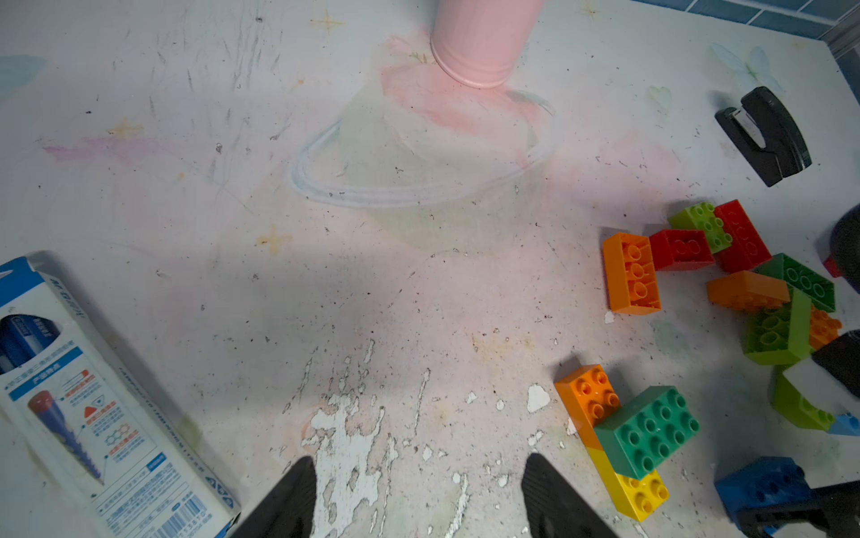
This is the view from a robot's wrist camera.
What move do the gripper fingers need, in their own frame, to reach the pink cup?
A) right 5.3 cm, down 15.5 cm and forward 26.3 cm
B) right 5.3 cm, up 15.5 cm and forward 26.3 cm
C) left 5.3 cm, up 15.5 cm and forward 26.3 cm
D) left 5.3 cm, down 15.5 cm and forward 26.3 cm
B
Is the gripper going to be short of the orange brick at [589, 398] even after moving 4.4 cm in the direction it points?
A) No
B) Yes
B
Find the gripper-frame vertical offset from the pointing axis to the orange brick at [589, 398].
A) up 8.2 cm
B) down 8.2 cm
B
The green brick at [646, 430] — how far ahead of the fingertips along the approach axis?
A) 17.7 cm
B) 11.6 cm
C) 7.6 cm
C
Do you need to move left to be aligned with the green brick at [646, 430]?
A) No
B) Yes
A
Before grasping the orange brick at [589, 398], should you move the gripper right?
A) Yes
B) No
A
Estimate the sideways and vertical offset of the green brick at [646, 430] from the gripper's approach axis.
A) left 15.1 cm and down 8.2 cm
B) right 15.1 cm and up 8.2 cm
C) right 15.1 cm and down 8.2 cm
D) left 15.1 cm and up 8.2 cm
C
